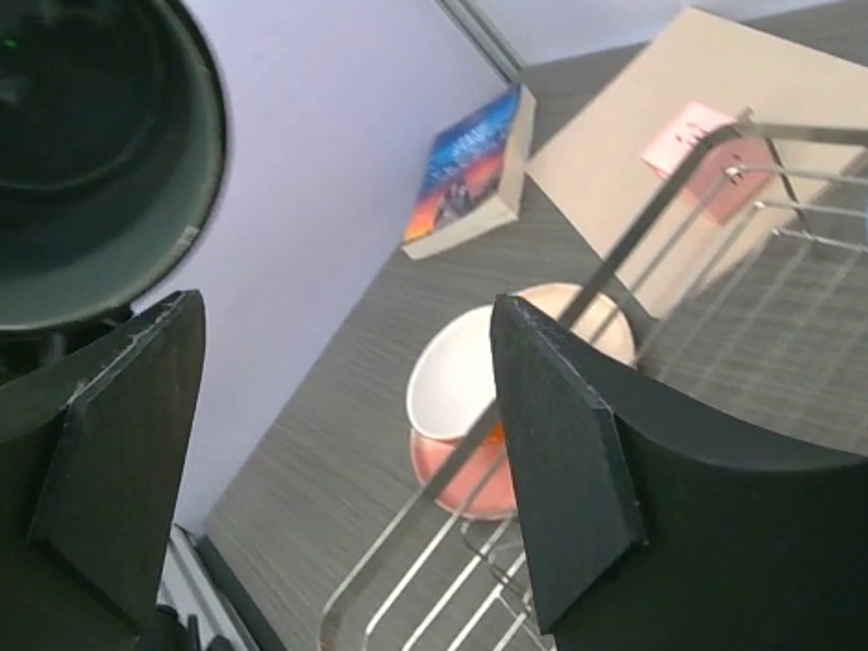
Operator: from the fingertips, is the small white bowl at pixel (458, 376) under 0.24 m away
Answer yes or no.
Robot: no
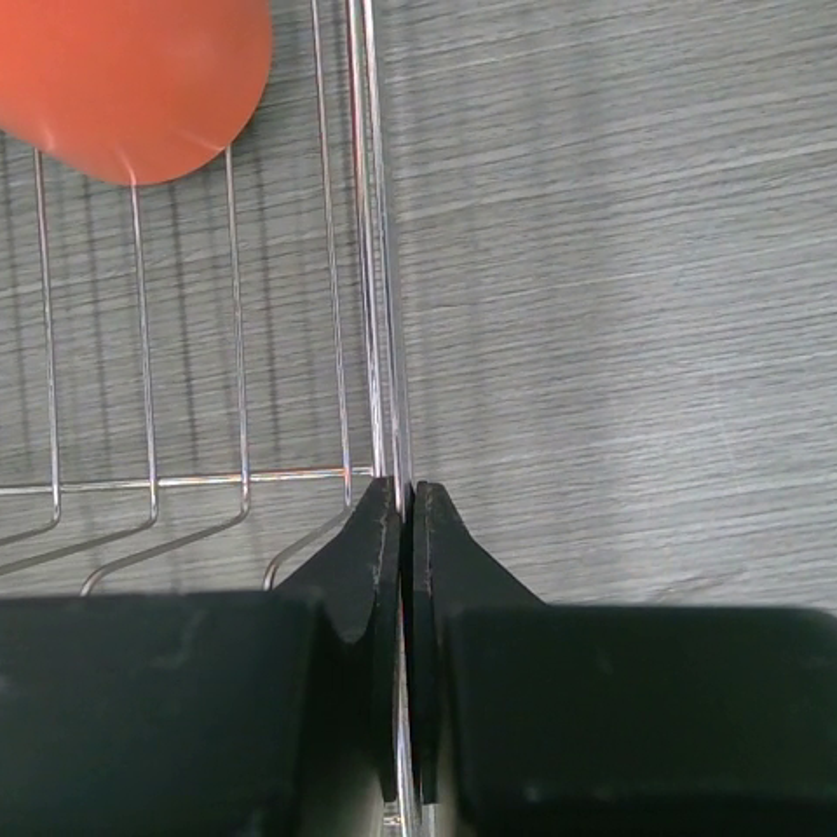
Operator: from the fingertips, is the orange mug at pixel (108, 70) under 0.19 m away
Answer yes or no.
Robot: yes
